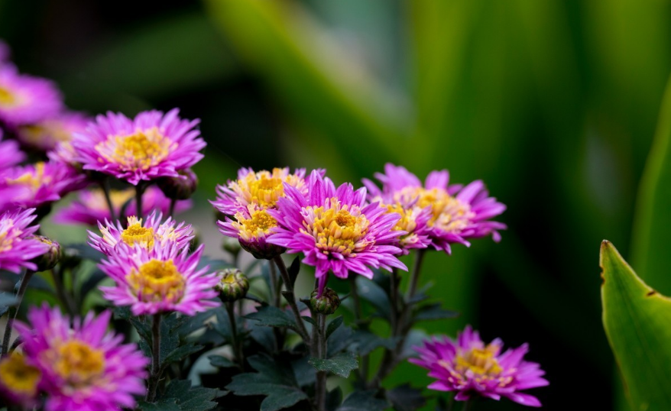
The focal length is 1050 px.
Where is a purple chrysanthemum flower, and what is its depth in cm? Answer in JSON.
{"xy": [443, 205], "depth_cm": 35.8}
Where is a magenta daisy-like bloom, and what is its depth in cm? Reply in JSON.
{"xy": [335, 230], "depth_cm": 30.6}
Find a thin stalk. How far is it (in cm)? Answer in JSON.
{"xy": [154, 358], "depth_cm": 30.4}
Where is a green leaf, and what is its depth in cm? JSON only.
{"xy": [273, 318], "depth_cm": 31.7}
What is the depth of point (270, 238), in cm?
29.9
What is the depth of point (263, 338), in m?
0.348
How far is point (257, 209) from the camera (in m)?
0.318
